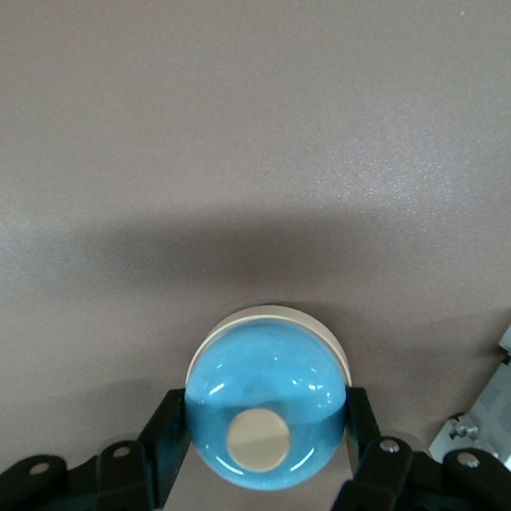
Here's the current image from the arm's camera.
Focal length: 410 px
The blue bell less wide than 0.03 m? Answer: No.
Report the depth value at the blue bell. Answer: The scene depth at the blue bell is 0.126 m.
